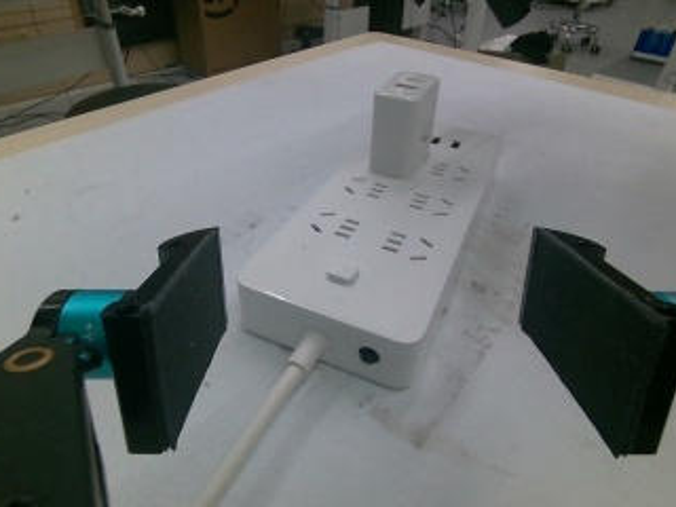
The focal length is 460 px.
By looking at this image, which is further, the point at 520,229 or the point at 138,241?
the point at 520,229

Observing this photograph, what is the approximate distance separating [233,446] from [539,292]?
0.11 m

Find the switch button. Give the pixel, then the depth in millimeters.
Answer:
(345, 277), 200 millimeters

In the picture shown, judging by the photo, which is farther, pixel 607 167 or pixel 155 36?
pixel 155 36

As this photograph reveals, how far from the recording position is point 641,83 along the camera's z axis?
2.67 meters

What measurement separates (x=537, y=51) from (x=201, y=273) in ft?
7.83

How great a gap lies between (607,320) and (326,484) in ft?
0.39

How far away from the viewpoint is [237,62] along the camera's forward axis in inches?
104.57

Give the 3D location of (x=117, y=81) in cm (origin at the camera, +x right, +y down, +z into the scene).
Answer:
(-85.9, -67.0, 176.7)

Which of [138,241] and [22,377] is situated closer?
[22,377]

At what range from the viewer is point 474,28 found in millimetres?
2290

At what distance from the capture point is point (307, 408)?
187 millimetres

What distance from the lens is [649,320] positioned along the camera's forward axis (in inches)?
2.77

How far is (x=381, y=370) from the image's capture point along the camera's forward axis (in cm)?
19.0

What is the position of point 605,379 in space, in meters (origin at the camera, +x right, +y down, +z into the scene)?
(0.047, 0.022, 0.081)

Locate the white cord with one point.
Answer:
(269,415)

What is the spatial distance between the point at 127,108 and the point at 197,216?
0.743ft

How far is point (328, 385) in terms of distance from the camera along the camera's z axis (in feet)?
0.64

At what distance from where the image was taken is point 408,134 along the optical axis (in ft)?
0.85
